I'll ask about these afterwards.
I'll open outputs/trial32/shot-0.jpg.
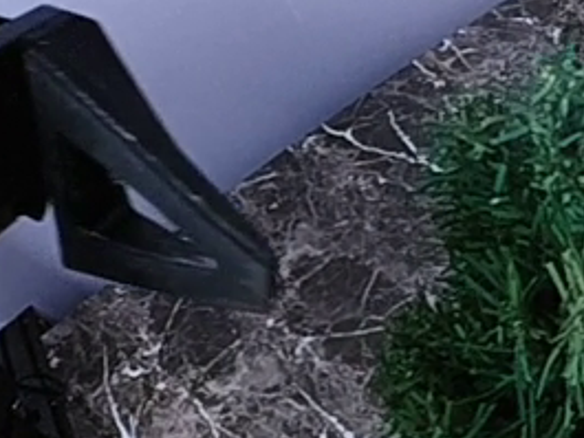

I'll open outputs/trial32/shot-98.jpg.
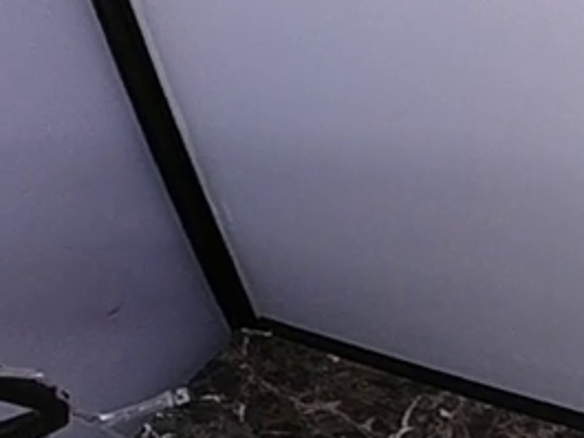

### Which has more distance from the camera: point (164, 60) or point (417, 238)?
Ranking point (417, 238) and point (164, 60) by depth, the farther comes out as point (164, 60).

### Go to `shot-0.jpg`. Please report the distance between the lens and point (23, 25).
From the lens, point (23, 25) is about 171 millimeters away.

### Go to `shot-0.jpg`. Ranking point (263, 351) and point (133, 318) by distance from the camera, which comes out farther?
As for point (263, 351) and point (133, 318), the farther away is point (133, 318).

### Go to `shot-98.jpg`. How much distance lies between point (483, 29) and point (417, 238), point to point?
A straight line from point (483, 29) to point (417, 238) would be 240 millimeters long.

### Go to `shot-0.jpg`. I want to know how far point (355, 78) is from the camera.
The distance from the camera to point (355, 78) is 819 millimeters.

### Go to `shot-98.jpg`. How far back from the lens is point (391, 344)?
Measured from the camera, point (391, 344) is 840 millimeters away.

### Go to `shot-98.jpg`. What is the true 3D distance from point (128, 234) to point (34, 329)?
distance from point (128, 234) to point (34, 329) is roughly 160 millimeters

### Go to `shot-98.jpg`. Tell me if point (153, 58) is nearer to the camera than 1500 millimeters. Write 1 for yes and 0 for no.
1

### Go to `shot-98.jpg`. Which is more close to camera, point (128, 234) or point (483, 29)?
Of the two, point (128, 234) and point (483, 29), the one nearest the camera is point (483, 29).

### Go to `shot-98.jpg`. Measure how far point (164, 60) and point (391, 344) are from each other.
The real-world distance between point (164, 60) and point (391, 344) is approximately 408 millimeters.

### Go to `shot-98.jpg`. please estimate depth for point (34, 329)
Measured from the camera, point (34, 329) is 797 millimeters away.

